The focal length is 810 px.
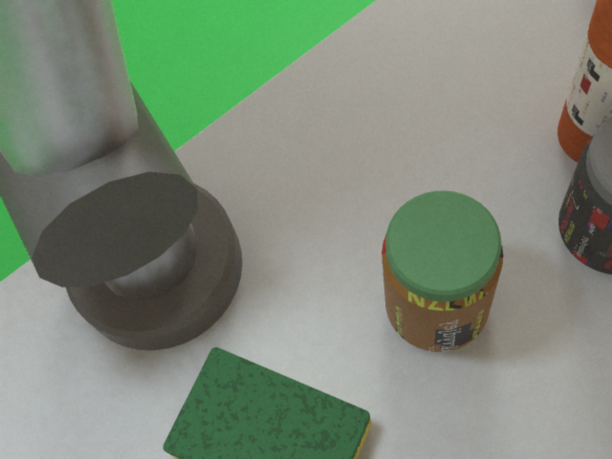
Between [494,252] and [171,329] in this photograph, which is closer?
[494,252]

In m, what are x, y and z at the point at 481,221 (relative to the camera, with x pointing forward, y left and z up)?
(0.468, -0.101, 0.005)

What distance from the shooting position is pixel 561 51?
64.0 cm

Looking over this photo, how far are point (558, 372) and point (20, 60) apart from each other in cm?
38.5

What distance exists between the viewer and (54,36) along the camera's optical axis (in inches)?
12.82

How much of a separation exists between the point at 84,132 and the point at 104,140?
0.016m

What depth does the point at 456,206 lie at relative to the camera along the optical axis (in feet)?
1.553

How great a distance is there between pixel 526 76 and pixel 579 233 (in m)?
0.158

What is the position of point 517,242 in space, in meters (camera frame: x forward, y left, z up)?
(0.577, -0.150, -0.009)

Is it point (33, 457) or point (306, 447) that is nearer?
point (306, 447)

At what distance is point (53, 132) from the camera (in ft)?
1.217

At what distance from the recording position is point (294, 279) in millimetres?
585

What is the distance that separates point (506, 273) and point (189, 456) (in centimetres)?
24.7

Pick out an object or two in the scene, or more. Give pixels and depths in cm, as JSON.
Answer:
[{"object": "sponge", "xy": [262, 416], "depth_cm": 52.1}, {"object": "jar", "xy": [441, 270], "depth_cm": 45.8}]

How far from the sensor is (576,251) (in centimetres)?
55.4

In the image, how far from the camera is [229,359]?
21.23 inches

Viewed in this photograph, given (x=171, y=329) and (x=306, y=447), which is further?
(x=171, y=329)

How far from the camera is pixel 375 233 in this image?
593mm
